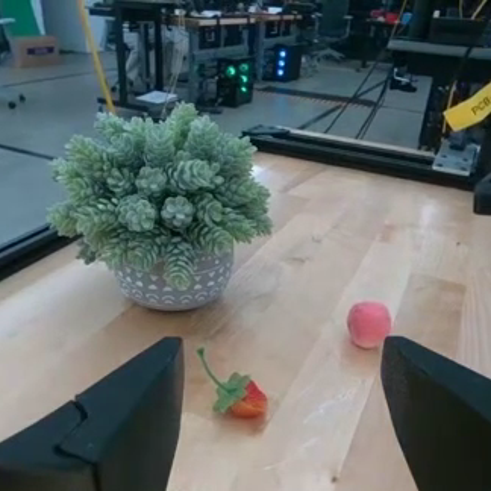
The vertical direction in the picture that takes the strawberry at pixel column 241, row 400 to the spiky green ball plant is up.
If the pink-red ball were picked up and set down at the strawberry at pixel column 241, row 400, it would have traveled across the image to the left.
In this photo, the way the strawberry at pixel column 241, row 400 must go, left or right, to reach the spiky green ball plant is left.
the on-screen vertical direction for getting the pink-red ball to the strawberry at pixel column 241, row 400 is down
